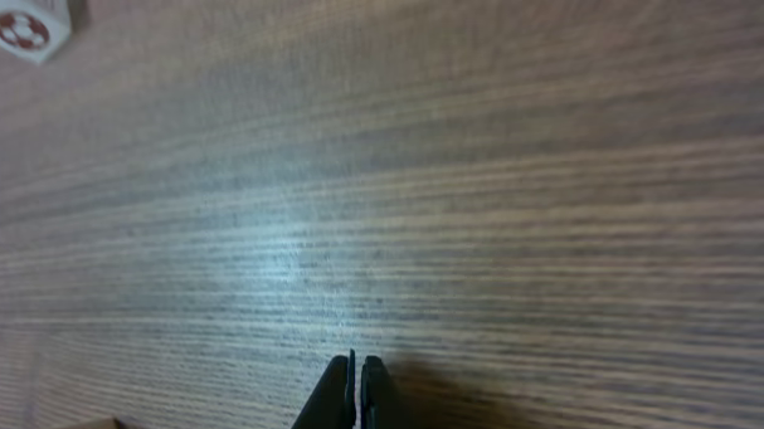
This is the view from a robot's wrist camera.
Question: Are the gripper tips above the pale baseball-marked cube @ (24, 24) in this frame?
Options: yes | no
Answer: no

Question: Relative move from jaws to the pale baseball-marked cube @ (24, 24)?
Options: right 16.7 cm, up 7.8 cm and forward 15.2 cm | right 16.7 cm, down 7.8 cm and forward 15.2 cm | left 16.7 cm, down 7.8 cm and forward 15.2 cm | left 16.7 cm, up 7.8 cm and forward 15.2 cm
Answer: left 16.7 cm, up 7.8 cm and forward 15.2 cm

